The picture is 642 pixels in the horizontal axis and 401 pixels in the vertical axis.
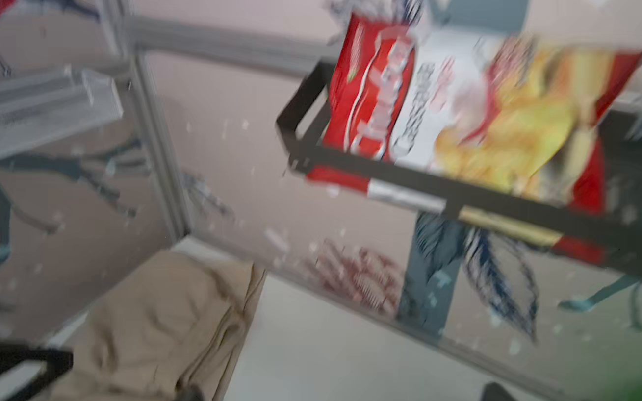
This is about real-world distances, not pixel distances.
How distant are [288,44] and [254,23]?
0.262ft

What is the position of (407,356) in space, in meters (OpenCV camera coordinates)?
(0.148, 0.247, 0.541)

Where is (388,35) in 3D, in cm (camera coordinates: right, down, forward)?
(7.1, -15.7, 33.7)

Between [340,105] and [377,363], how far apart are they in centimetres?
39.5

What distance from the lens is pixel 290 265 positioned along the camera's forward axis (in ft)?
2.387

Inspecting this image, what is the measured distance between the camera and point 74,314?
685mm

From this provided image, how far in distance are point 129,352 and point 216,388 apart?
0.458 feet

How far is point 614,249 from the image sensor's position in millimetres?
242

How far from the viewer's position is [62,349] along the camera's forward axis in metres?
0.249

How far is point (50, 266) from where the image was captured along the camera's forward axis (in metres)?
0.628

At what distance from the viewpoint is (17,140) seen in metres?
0.467

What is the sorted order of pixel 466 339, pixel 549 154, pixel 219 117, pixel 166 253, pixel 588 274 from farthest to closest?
pixel 166 253, pixel 219 117, pixel 466 339, pixel 588 274, pixel 549 154

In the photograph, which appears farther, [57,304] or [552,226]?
[57,304]

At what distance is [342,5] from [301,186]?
0.934 feet

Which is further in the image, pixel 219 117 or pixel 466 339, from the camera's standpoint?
pixel 219 117

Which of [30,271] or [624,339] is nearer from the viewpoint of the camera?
[624,339]

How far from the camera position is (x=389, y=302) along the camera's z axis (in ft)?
2.048

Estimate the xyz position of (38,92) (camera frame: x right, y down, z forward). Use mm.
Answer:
(-407, -146, 516)

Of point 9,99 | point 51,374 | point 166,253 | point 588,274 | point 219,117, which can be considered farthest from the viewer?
point 166,253

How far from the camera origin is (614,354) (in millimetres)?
447

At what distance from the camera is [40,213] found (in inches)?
23.37

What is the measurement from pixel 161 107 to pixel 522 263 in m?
0.709

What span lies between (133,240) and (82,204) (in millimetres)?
135
